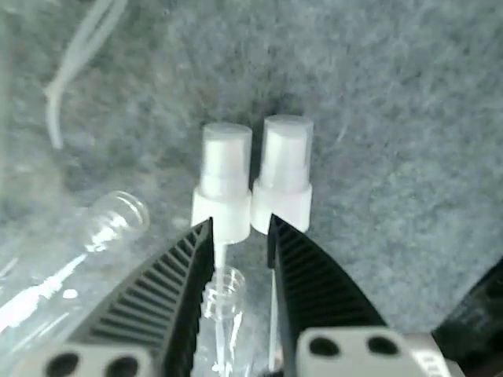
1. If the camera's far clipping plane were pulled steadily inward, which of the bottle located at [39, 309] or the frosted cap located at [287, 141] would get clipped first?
the bottle
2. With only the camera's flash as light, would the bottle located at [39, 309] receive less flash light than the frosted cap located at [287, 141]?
yes
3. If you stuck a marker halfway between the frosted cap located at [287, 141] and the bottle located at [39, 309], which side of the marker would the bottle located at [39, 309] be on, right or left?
left
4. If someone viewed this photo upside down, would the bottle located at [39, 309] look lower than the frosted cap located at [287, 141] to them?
no
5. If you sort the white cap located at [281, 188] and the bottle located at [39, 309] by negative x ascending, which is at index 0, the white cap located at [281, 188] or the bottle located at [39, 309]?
the white cap
